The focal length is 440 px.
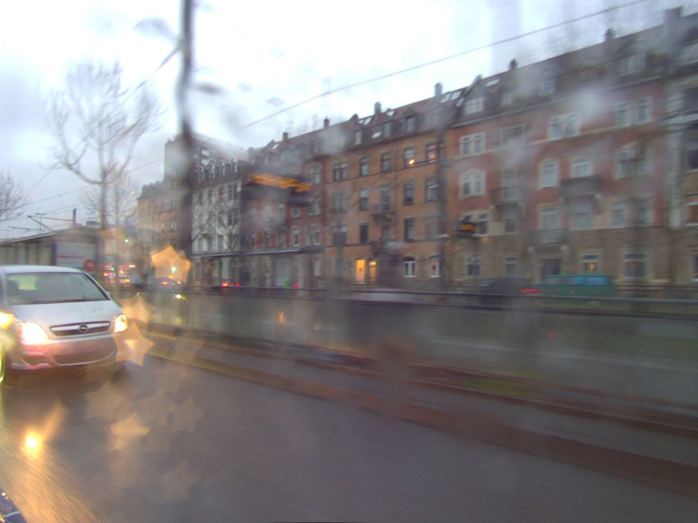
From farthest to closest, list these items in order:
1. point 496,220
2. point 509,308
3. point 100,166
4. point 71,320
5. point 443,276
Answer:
1. point 443,276
2. point 496,220
3. point 509,308
4. point 100,166
5. point 71,320

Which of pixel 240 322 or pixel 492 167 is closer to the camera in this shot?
pixel 240 322

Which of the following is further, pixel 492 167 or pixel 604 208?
pixel 492 167

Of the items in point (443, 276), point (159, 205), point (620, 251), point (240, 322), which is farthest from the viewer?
point (159, 205)

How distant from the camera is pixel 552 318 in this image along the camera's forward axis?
13038 mm

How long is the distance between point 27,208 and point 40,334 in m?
18.9

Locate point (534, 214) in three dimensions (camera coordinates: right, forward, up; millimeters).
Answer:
(14658, 35585, 3622)

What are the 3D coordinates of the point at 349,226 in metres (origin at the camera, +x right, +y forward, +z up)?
(0.03, 47.08, 3.69)

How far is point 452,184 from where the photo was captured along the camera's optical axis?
131ft

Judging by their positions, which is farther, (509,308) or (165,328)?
(509,308)

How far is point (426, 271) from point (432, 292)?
6.42 feet

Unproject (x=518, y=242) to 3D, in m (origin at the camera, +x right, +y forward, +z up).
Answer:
(13.64, 36.26, 1.53)

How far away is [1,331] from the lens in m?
5.90

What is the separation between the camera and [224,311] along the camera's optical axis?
741cm

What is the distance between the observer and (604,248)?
3255 cm

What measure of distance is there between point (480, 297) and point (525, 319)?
347 cm

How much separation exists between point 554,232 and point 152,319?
108 ft

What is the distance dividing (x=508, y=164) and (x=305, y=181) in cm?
3177

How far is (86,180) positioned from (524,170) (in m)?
32.7

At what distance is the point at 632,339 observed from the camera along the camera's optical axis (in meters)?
3.94

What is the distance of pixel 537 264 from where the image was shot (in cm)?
3537

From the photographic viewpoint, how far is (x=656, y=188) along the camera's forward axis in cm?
3086

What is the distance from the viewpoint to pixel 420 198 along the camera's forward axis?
4182 centimetres
